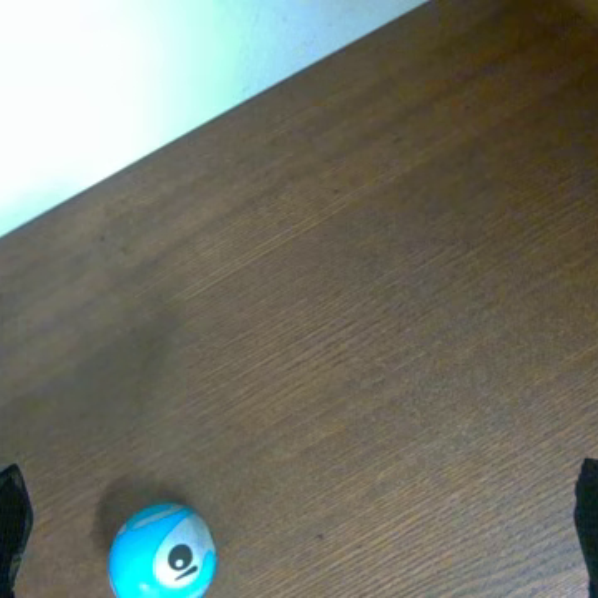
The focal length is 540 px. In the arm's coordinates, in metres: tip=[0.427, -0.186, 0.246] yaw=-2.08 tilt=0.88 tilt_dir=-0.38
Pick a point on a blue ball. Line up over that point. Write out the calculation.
Blue ball: at (165, 557)
Where the gripper would land: (356, 532)
Gap right in the image ~ -0.098 m
Gap up in the image ~ -0.013 m
Image right, in the arm's axes = (cos(yaw), sin(yaw)) = (cos(-2.08), sin(-2.08)) = (-0.487, -0.873)
Image up, in the arm's axes = (-sin(yaw), cos(yaw)) = (0.873, -0.487)
Move = gap right * image right + gap up * image up = -0.098 * (-0.487, -0.873) + (-0.013) * (0.873, -0.487) = (0.036, 0.092) m
New position = tip + move = (0.427, -0.186) + (0.036, 0.092) = (0.463, -0.094) m
Length of the move = sqrt(0.036**2 + 0.092**2) = 0.099 m
Lined up to begin with (within 0.02 m)? 0.099 >= 0.02, so no
